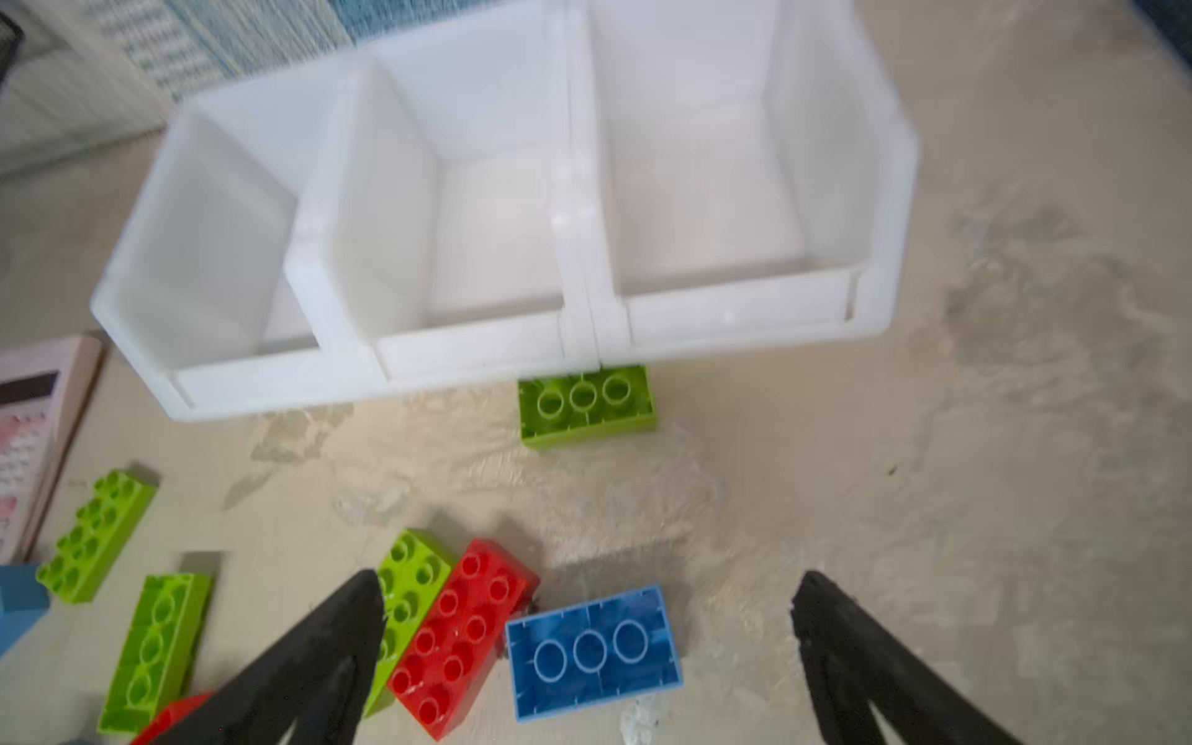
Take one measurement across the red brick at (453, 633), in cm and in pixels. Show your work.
Actual span: about 3.4 cm
Opposite edges: (426, 618), (495, 658)
Span in pixels = sqrt((495 - 426)^2 + (658 - 618)^2) = 80 px
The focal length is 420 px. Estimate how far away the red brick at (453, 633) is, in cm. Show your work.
Depth = focal length * actual span / span in pixels = 420 * 3.4 / 80 = 17.9 cm
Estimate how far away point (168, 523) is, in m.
0.244
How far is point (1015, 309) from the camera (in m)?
0.192
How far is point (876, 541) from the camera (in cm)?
17.2
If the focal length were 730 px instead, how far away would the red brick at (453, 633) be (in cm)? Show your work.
Depth = focal length * actual span / span in pixels = 730 * 3.4 / 80 = 31.0 cm
